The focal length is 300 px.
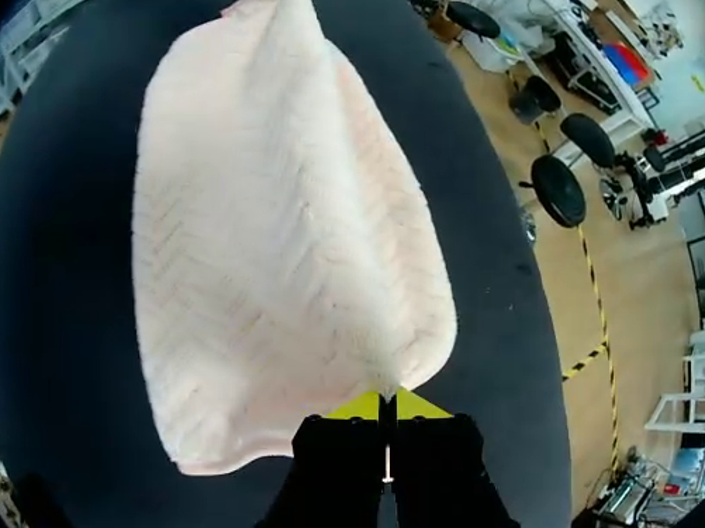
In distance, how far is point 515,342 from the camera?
0.798 ft

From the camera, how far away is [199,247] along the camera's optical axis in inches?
7.07

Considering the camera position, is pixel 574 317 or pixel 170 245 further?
pixel 574 317

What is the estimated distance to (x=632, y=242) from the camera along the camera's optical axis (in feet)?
5.15

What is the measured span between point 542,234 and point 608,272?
2.307ft

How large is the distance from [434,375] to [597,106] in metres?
3.50

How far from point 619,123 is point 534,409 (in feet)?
5.01

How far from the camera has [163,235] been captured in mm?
177

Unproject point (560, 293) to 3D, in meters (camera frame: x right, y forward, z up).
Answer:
(1.045, 1.226, -0.134)

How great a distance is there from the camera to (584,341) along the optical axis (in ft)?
3.92

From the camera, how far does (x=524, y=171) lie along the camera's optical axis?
4.421 feet

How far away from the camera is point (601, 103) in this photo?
192.9 centimetres

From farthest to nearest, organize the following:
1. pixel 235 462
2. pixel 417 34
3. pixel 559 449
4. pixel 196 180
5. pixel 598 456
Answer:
pixel 598 456
pixel 417 34
pixel 559 449
pixel 196 180
pixel 235 462

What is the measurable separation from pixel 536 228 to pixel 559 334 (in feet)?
1.80

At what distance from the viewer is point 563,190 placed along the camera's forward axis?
2.916 feet

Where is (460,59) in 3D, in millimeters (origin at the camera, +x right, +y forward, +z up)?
(644, 1506, 1354)

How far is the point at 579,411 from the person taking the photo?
1077 millimetres

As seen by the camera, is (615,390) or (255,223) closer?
(255,223)

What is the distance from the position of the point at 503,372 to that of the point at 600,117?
3.29 m

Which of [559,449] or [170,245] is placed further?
[559,449]

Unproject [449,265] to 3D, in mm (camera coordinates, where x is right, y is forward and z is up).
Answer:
(83, 247, -1)

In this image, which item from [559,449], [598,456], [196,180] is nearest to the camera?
[196,180]

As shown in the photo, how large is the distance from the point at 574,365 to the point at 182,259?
1658 millimetres
